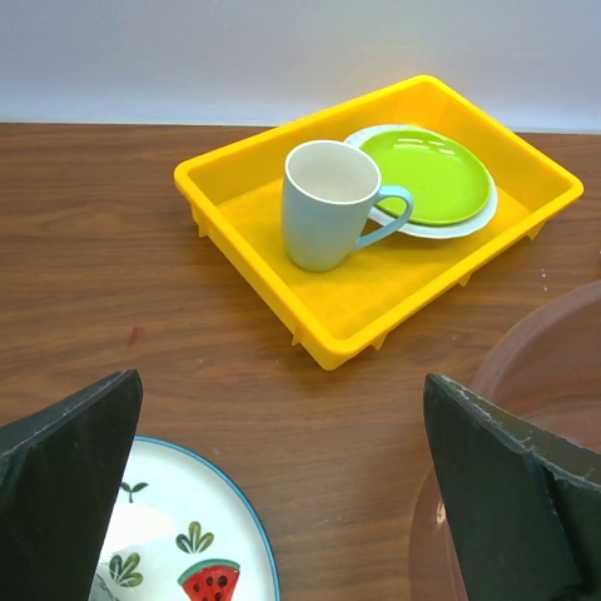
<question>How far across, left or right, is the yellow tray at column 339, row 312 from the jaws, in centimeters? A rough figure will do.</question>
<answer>right: 4 cm</answer>
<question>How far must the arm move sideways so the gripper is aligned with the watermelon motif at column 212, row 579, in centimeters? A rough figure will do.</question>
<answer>left: 5 cm</answer>
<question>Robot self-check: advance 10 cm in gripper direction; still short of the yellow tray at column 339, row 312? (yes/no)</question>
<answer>yes</answer>
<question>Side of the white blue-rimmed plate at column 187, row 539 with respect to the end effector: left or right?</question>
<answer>left</answer>
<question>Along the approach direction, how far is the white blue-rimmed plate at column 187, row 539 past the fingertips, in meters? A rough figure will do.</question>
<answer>0.01 m</answer>
